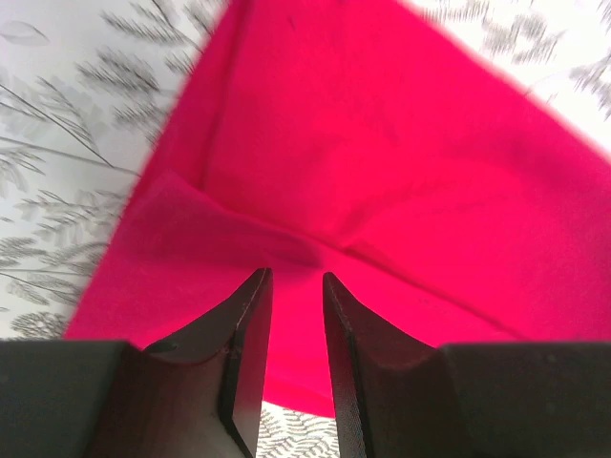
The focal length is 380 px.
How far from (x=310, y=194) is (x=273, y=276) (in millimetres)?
42

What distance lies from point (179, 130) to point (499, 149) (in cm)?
13.2

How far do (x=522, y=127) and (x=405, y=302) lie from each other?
9.7 cm

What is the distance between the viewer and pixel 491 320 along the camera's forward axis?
0.213 metres

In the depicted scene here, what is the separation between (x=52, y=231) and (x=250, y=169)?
0.084 m

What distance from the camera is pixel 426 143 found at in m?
0.156

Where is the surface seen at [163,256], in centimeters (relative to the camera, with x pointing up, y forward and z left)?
(-1.0, 15.4, 5.5)

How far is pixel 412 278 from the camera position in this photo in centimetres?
18.7

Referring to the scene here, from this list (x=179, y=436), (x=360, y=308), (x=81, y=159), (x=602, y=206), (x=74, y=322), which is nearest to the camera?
(x=179, y=436)

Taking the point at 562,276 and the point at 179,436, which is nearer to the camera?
the point at 179,436

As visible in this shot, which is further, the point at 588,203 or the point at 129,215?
the point at 588,203

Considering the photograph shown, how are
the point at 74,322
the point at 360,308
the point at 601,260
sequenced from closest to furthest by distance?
the point at 360,308 < the point at 74,322 < the point at 601,260

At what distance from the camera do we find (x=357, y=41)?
0.131 m

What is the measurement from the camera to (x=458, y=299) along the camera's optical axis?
199 mm

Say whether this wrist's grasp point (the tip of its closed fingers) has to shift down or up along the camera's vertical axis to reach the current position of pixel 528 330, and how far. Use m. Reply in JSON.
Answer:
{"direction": "down", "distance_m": 0.042}

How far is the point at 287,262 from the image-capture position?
0.564ft

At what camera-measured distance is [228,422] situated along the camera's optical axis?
0.219 ft

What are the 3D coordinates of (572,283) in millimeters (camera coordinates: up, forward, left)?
(-29, 212, -157)

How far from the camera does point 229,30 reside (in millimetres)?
125

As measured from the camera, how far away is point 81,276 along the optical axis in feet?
0.534

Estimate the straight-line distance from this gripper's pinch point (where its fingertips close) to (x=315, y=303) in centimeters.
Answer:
4.2

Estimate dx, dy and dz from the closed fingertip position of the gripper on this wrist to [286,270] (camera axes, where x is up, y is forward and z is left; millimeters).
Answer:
(0, 24, 4)

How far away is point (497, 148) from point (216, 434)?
0.154 m

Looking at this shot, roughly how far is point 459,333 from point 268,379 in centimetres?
11.0

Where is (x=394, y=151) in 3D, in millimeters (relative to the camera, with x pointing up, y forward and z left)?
(34, 157, -41)

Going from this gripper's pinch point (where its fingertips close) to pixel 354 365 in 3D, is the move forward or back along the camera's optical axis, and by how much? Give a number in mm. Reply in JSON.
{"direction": "back", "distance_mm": 88}
